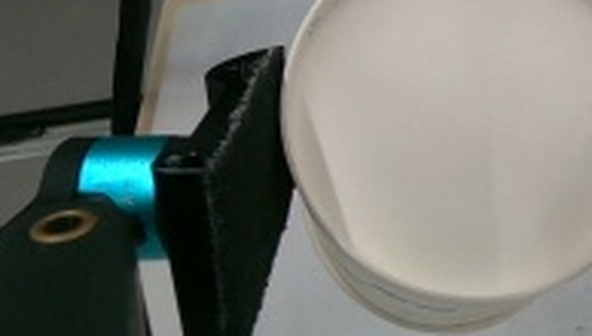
How much distance lies between the spot at pixel (x=355, y=114) and the spot at pixel (x=440, y=99), point to point in centimetres? Answer in JSON.

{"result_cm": 1.3}

How much distance lies between the spot at pixel (x=556, y=224) and the spot at pixel (x=77, y=59), point to point in centimetres? Answer in JSON.

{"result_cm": 170.4}

How much distance lies between the spot at pixel (x=59, y=19) and the spot at pixel (x=218, y=252), point to point in centimetres? Answer in JSON.

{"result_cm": 194.3}

